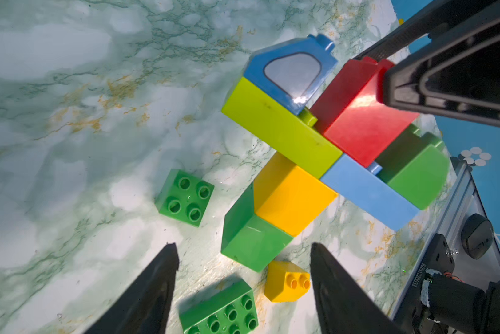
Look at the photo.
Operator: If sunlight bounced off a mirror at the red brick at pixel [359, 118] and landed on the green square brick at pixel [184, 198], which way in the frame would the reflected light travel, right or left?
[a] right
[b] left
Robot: b
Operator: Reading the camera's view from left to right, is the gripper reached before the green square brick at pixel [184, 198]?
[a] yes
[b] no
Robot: b
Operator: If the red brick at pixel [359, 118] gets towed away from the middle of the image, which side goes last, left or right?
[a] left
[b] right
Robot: a
